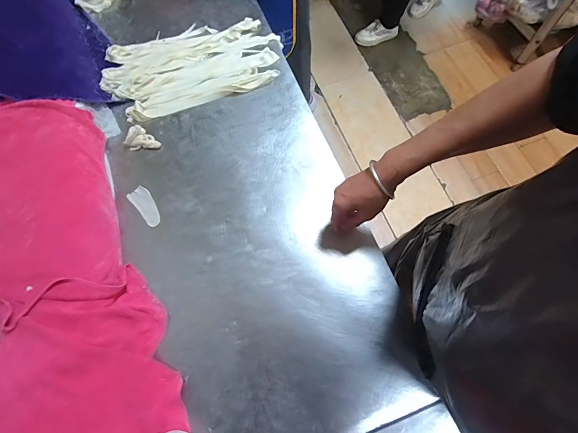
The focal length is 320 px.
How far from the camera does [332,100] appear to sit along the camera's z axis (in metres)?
1.679

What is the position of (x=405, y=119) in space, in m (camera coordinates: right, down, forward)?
(0.621, -0.516, 1.691)

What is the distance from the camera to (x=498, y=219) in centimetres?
27.2

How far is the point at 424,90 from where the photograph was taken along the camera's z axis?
5.725 feet

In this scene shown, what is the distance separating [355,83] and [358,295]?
1.524 m

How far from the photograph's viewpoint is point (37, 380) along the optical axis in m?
0.428

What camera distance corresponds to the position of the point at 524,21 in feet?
5.520

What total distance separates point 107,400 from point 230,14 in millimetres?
830

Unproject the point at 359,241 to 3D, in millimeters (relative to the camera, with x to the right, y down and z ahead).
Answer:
(126, 45, 563)

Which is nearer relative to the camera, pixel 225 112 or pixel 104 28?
pixel 225 112

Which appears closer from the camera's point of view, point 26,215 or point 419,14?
point 26,215

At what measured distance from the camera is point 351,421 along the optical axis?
19.10 inches

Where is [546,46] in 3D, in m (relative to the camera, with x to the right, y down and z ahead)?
(1.368, -0.903, 1.686)

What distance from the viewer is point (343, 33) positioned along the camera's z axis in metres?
2.043

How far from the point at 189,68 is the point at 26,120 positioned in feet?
1.070

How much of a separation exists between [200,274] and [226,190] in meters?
0.167

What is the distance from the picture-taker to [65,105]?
2.026 ft

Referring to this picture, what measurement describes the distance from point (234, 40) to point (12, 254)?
0.606 metres

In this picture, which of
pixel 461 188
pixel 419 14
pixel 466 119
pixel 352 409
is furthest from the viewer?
pixel 419 14

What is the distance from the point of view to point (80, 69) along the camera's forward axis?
2.273 ft

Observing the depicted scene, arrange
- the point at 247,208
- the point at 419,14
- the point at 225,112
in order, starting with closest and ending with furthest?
1. the point at 247,208
2. the point at 225,112
3. the point at 419,14

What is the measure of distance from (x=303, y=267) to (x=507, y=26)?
2.090 meters
